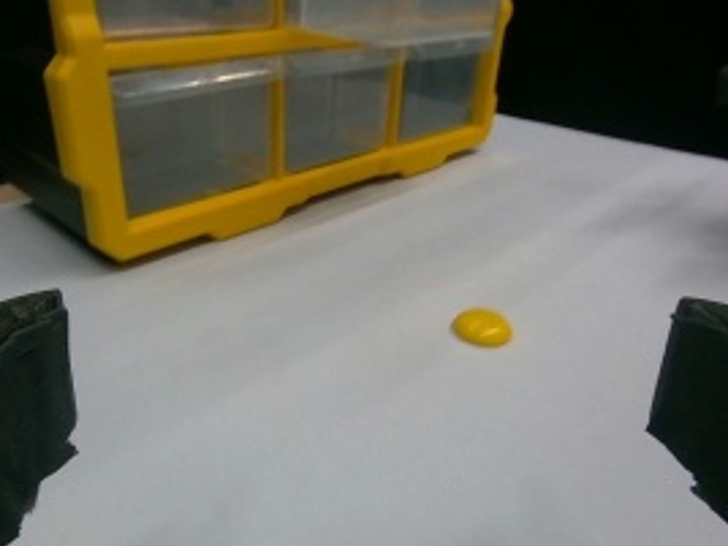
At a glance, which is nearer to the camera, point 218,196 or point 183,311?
point 183,311

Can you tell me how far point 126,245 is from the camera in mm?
320

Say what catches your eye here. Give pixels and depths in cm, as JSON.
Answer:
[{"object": "cabinet", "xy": [275, 101], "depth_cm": 37.9}]

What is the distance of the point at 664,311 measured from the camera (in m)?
0.334

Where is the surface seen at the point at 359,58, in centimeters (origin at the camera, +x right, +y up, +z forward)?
(-0.4, 14.8, 41.3)

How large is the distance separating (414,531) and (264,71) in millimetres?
272

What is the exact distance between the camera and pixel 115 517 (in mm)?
183

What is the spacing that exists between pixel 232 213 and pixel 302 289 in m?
0.081

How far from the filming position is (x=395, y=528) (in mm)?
192

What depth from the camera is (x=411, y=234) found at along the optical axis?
0.402 metres

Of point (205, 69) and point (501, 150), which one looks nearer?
point (205, 69)

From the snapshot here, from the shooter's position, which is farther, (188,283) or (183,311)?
(188,283)

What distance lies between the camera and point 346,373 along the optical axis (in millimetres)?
262

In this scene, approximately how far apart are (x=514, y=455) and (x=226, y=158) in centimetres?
24.7

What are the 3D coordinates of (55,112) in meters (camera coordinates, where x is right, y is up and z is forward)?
(-0.151, 0.079, 0.278)

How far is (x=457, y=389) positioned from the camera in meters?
0.259

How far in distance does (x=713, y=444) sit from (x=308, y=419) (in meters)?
0.169

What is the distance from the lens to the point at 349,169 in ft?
1.474
